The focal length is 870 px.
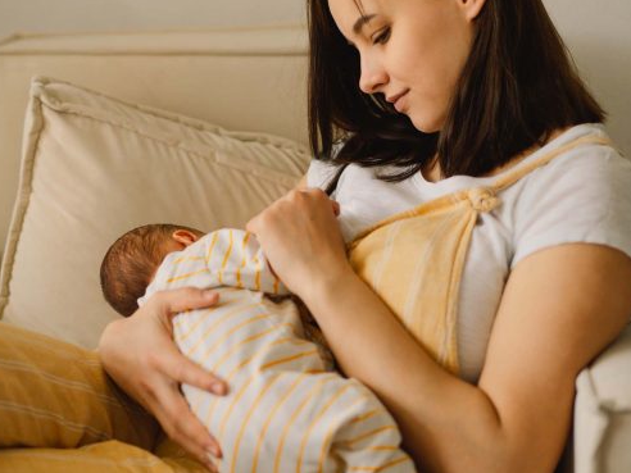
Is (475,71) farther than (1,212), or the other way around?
(1,212)

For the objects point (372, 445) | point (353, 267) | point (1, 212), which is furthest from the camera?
point (1, 212)

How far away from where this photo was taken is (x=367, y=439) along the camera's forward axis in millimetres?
841

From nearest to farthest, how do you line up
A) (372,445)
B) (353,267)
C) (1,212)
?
(372,445) < (353,267) < (1,212)

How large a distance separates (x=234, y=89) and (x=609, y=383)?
3.15 ft

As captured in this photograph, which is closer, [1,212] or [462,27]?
[462,27]

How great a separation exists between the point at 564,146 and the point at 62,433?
668mm

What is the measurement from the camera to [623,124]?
172 cm

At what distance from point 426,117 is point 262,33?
24.3 inches

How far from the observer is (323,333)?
977mm

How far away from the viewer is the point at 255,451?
0.86 meters

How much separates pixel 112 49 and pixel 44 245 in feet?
1.32

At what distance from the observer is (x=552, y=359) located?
0.86 meters

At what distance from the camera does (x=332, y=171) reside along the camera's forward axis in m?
1.32

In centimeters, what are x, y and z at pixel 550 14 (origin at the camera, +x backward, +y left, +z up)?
(-167, -45, 42)

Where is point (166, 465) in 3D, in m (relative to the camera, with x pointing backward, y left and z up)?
(-0.92, 0.16, -0.25)

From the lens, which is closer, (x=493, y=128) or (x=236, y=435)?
(x=236, y=435)

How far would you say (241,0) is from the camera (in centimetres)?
177

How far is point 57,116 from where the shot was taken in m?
1.44

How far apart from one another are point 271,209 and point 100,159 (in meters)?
0.47

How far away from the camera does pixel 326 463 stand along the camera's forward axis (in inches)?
32.7

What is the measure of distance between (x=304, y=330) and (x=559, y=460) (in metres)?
0.31

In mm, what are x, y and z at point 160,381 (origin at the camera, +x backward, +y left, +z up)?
(-993, 178, -167)
